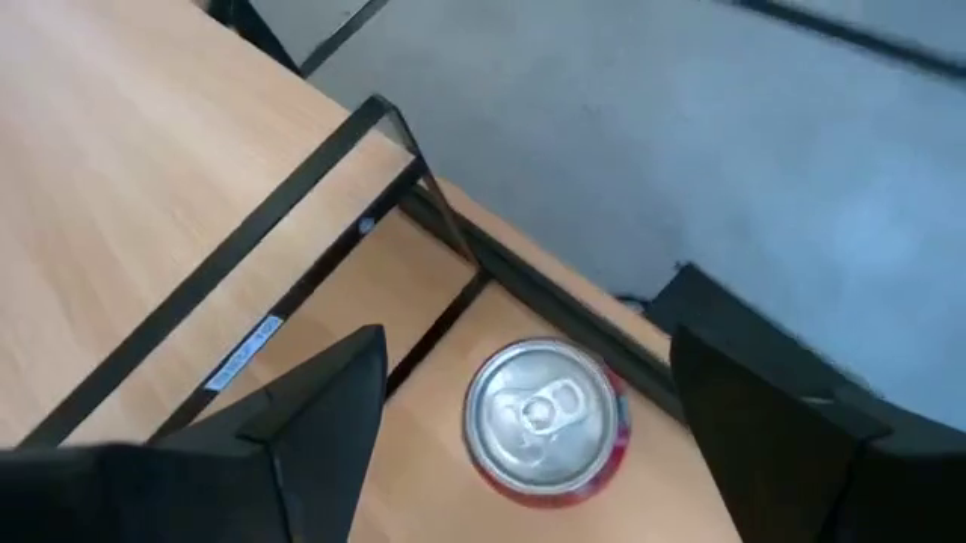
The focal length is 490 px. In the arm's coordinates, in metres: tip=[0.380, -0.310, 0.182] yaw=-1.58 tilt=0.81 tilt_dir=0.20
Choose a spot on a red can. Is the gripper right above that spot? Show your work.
Red can: pixel (545, 417)
Where the gripper would land: (550, 400)
Gap right in the image ≈ -0.002 m
Gap up in the image ≈ -0.005 m
Image right, in the arm's axes = (cos(yaw), sin(yaw)) = (cos(-1.58), sin(-1.58)) = (-0.009, -1.000)
Image up, in the arm's axes = (-sin(yaw), cos(yaw)) = (1.000, -0.009)
Move = gap right × image right + gap up × image up = -0.002 × (-0.009, -1.000) + (-0.005) × (1.000, -0.009) = (-0.005, 0.002) m
New position = tip + move = (0.380, -0.310) + (-0.005, 0.002) = (0.375, -0.308) m
Distance to move = √((-0.005)² + 0.002²) = 0.005 m
Lined up (within 0.02 m)? 0.005 < 0.02, so yes
